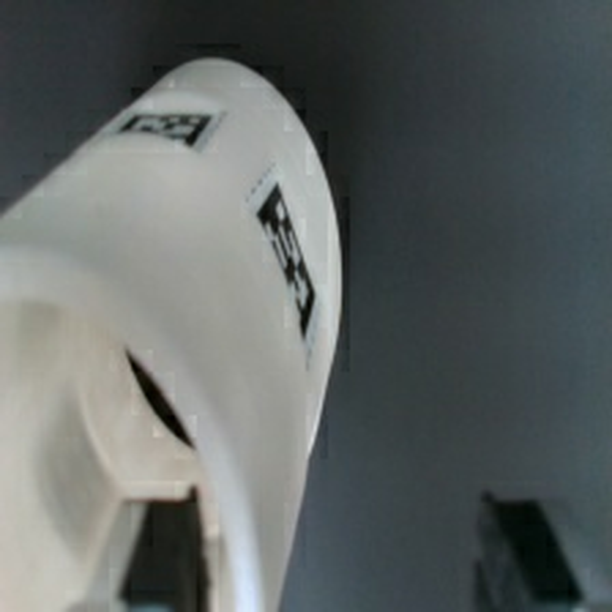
Query: i need the depth for the spot at (31, 348)
Measure in cm.
Result: 10.0cm
Query: camera to the spot at (427, 189) distance pls
Measure in cm.
Result: 15.2cm
Query: What is the Euclidean distance between the spot at (36, 378) and the spot at (31, 348), in cm?
Result: 0.5cm
Query: The spot at (247, 269) — depth, in cm?
Result: 8.1cm
Query: Say whether the spot at (209, 277) sits closer to the lens than the spot at (400, 536) does. (Y/N)
Result: Y
